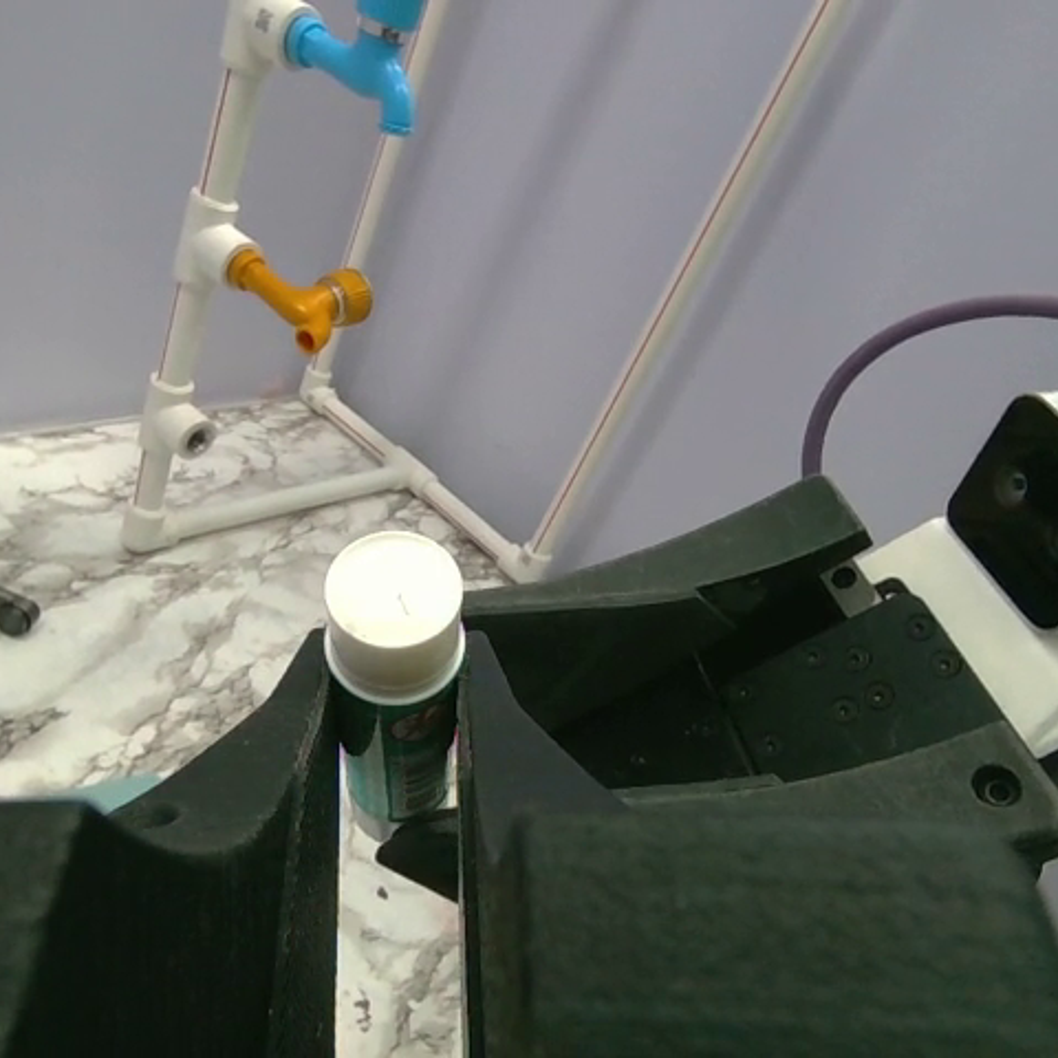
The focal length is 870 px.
**Question:** the glue stick at (x=395, y=638), width
**Answer:** 1.7 cm

**Question:** depth from camera for the glue stick at (x=395, y=638)
(A) 18.8 cm (B) 33.5 cm (C) 10.6 cm (D) 59.6 cm
**Answer:** C

